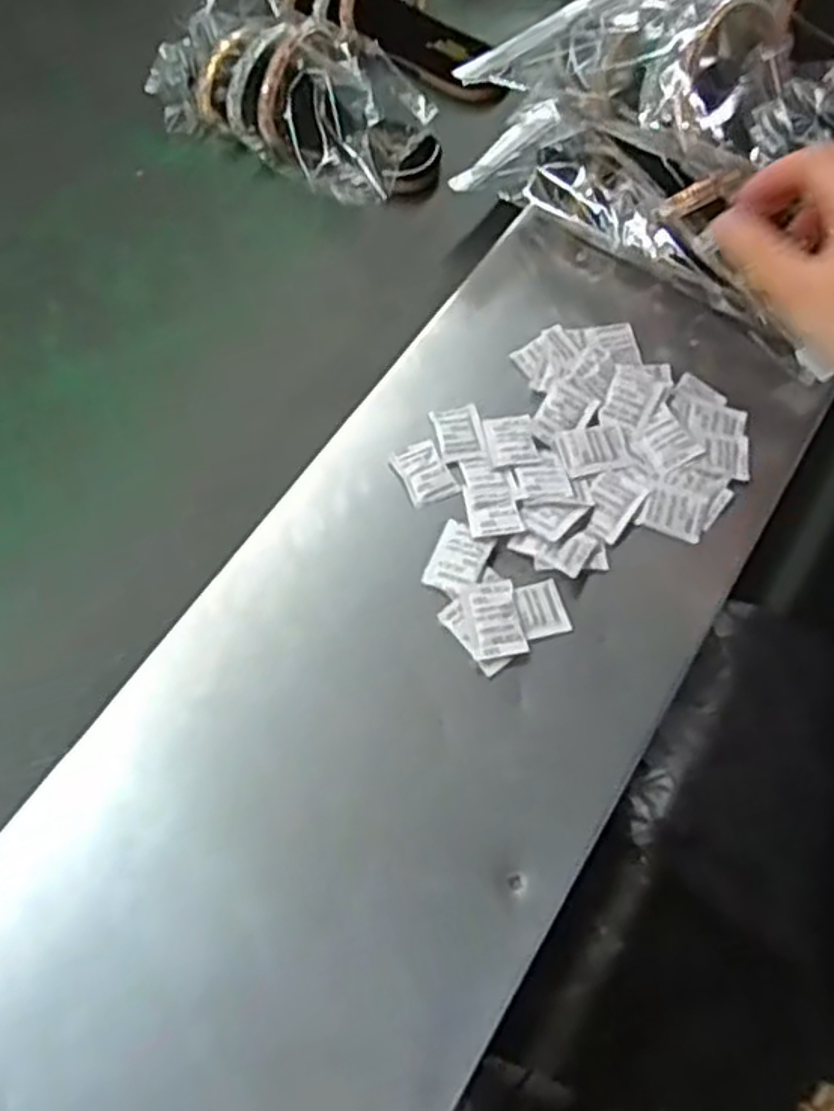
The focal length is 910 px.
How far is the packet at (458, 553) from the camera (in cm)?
50.7
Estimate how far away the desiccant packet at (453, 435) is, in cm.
54.8
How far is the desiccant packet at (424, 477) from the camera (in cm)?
53.9
